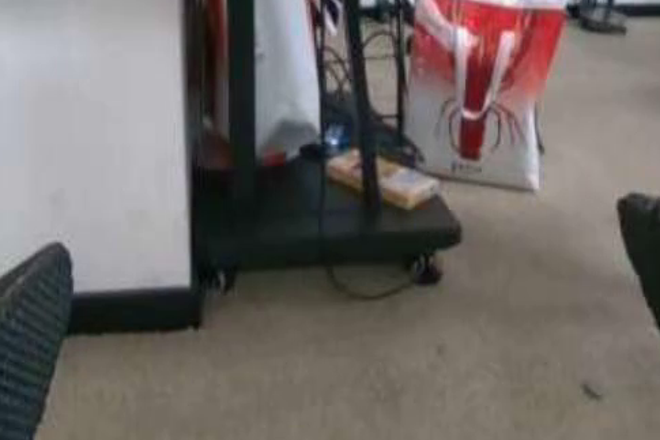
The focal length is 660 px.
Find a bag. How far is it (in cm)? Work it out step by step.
Location: (483, 49)
Edge pixels: (411, 72), (540, 93)
Span in pixels = √((540 − 411)² + (93 − 72)²) = 131 px
Actual span ≈ 25.3 cm
Distance = focal length × actual span ÷ span in pixels = 660 × 25.3 ÷ 131 = 127.5 cm
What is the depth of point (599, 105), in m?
1.88
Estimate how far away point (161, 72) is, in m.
0.84
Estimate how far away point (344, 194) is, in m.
1.11
